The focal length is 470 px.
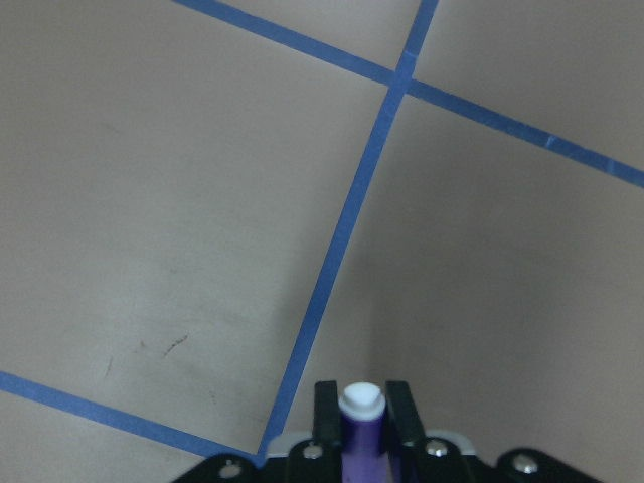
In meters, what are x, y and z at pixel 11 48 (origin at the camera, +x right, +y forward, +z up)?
(-0.177, 0.262, 0.110)

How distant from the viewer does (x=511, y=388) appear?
0.28 metres

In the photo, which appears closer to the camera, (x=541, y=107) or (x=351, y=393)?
(x=351, y=393)

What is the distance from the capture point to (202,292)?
0.27m

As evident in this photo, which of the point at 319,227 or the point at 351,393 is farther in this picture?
the point at 319,227

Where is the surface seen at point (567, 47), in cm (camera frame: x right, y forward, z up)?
(15.1, 28.9, 12.2)

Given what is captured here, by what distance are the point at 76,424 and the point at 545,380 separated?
0.28 m

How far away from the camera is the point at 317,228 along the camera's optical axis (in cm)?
27.6

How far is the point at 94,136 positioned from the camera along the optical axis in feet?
0.87

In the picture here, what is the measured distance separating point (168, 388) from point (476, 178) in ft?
0.72

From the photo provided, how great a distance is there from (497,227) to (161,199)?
0.20 m

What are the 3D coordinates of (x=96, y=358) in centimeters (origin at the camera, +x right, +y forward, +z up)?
(-13.0, 26.5, -6.6)

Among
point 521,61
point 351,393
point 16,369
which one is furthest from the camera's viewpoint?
point 521,61

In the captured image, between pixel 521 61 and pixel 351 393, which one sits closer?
pixel 351 393

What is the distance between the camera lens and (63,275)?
0.26m

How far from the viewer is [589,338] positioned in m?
0.29

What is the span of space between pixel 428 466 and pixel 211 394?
0.19 meters

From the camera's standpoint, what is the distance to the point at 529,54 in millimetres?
288

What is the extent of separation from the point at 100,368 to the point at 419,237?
0.20 metres

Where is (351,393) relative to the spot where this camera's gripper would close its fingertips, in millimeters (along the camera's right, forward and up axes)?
(-4, -14, 10)

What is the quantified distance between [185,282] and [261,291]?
0.04 metres

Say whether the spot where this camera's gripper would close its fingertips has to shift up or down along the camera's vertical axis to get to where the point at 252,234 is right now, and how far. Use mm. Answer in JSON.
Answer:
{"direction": "up", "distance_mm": 62}

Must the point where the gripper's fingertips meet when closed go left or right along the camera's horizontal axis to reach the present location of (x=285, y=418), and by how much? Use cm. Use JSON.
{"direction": "left", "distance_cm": 3.6}

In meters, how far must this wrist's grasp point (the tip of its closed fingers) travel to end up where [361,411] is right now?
0.03

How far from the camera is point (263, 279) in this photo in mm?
273

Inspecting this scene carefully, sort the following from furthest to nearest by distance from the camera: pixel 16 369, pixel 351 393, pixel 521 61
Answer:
1. pixel 521 61
2. pixel 16 369
3. pixel 351 393

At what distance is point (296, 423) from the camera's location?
27.4cm
